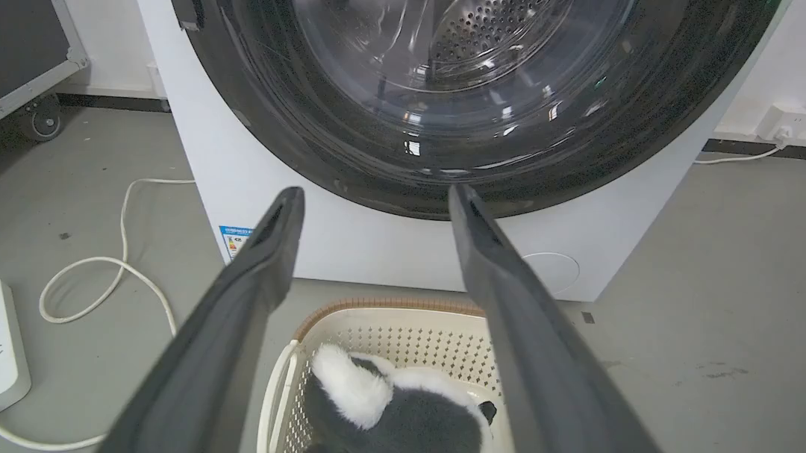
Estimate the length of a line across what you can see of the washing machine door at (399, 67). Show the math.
Actual span ≈ 46.4 cm
Endpoints: (204, 67), (739, 67)
Span in the image = 739 - 204 = 535 px
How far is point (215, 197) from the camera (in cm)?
49.1
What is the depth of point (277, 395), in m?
0.35
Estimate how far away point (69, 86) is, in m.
1.04
